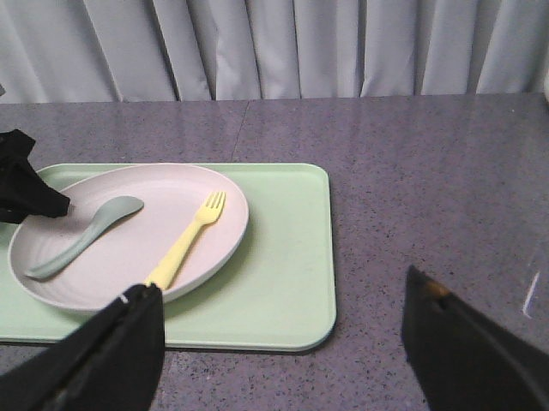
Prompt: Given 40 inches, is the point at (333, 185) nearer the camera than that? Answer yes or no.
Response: Yes.

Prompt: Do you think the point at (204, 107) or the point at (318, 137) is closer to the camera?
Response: The point at (318, 137) sits closer.

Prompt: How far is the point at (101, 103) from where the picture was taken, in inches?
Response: 30.2 inches, roughly.

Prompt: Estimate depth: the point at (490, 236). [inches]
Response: About 16.7 inches.

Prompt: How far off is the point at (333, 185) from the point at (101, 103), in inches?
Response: About 19.0 inches, straight-line.

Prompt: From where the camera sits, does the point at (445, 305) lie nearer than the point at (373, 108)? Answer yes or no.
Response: Yes.

